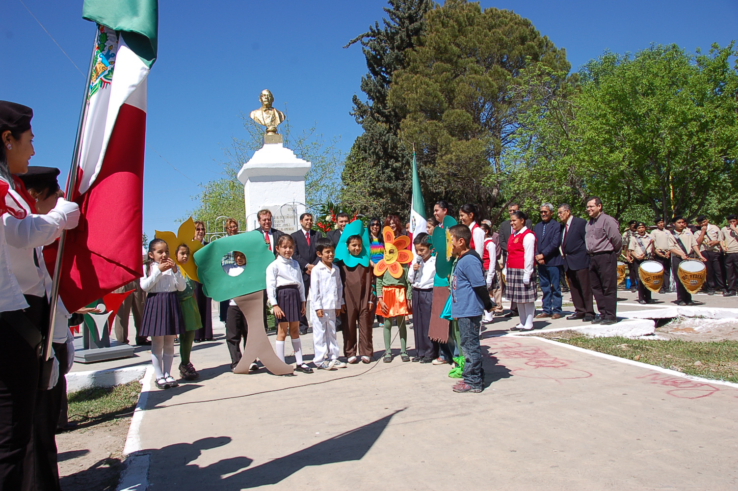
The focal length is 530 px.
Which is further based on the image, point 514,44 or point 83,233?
point 514,44

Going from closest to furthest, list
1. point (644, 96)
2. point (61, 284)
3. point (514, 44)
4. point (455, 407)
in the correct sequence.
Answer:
point (61, 284) → point (455, 407) → point (644, 96) → point (514, 44)

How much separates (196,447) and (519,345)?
15.1 feet

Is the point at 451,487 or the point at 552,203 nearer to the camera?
the point at 451,487

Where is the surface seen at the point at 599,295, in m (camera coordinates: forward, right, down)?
(8.29, 3.60, 0.78)

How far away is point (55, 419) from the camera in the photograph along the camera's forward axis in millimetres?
3137

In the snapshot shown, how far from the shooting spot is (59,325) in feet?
10.5

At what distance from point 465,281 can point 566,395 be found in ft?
4.81

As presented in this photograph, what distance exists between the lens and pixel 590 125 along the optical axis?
63.3 ft

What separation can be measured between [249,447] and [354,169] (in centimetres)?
2800

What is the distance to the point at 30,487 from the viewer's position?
8.80 feet

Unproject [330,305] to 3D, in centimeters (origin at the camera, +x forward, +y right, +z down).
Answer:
(673, -48, 75)

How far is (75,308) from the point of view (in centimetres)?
303

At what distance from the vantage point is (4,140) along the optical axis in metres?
2.59

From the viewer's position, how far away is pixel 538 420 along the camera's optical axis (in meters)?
4.32

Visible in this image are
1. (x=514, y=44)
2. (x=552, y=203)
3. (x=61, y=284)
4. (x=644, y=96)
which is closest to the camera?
(x=61, y=284)

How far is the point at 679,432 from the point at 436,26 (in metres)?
30.4

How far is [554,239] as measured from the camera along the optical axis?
30.6 feet

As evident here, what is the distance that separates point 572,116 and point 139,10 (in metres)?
22.4

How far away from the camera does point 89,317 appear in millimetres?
7773

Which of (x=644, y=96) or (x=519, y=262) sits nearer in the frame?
(x=519, y=262)

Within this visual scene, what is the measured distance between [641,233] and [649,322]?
19.1ft

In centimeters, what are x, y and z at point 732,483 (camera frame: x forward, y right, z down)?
(307, 210, 137)
